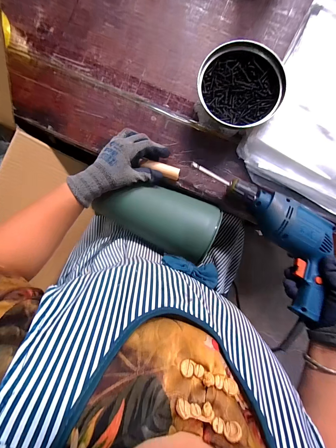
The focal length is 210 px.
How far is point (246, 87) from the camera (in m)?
0.37
